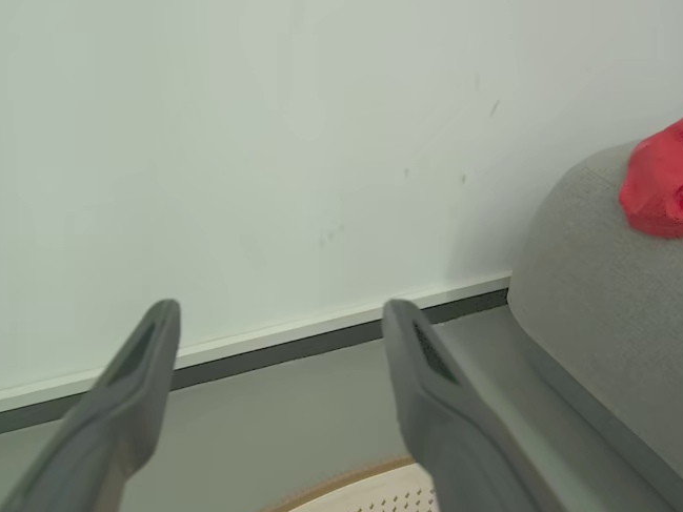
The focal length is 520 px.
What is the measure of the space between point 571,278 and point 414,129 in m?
0.254

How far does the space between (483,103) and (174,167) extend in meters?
0.395

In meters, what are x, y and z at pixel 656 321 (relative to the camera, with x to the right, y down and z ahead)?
(0.301, 0.063, 0.516)

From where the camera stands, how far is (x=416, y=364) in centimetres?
10.0

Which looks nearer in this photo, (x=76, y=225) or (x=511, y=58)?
(x=76, y=225)

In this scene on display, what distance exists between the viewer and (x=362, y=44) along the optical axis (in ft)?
1.910

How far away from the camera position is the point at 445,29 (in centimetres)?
61.5

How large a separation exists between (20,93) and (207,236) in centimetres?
24.5

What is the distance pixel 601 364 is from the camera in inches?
22.73

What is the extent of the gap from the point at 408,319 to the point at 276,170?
0.518 meters

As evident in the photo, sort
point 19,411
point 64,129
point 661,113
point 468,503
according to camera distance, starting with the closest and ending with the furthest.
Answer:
point 468,503 → point 64,129 → point 19,411 → point 661,113

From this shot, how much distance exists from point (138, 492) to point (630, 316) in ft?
1.877

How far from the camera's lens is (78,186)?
52.2cm

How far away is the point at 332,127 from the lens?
24.15 inches

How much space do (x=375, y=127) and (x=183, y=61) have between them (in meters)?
0.237

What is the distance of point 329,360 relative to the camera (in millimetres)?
764

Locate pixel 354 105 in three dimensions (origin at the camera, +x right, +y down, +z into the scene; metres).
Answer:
(0.014, -0.174, 0.612)

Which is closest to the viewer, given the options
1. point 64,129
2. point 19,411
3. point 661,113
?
point 64,129

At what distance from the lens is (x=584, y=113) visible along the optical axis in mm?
759

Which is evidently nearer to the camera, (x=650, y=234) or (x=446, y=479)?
(x=446, y=479)

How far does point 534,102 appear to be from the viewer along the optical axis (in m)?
0.716

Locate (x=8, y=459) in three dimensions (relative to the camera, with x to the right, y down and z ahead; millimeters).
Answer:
(-419, 258, 577)

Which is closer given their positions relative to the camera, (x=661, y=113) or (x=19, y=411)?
(x=19, y=411)
